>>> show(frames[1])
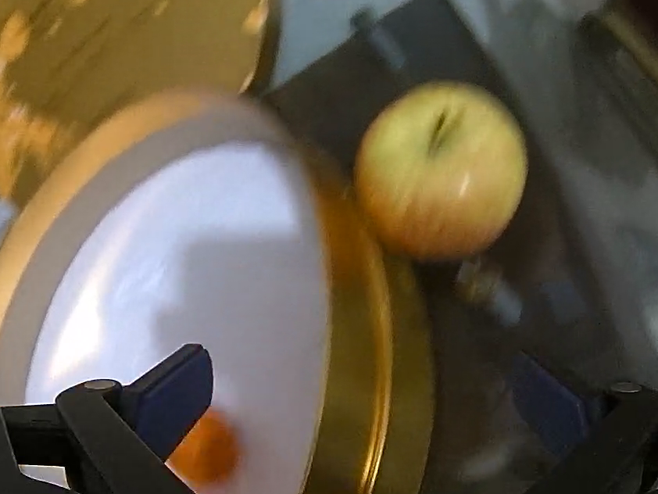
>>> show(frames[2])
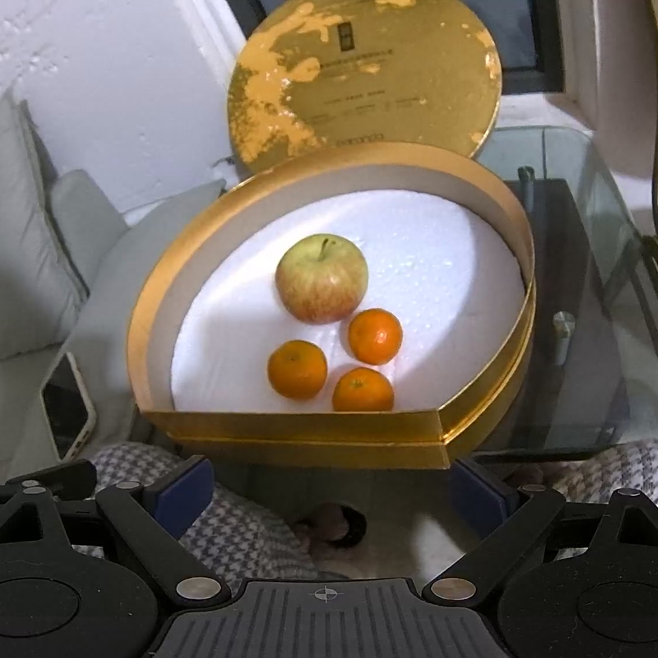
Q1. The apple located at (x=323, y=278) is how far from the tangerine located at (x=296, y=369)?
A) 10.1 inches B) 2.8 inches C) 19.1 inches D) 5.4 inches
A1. B

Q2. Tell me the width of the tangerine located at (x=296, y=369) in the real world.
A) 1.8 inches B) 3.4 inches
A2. A

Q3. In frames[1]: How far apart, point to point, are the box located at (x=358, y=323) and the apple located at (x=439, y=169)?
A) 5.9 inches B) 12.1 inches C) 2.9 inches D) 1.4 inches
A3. C

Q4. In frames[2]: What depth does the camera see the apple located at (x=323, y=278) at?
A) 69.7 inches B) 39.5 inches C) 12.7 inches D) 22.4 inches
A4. C

